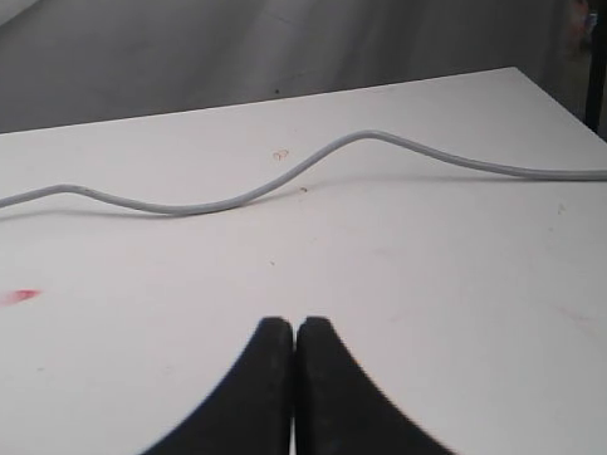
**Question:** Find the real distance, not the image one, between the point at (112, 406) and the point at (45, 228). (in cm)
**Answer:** 21.1 cm

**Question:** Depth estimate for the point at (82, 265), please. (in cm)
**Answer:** 45.5 cm

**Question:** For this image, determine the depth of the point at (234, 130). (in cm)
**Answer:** 62.8 cm

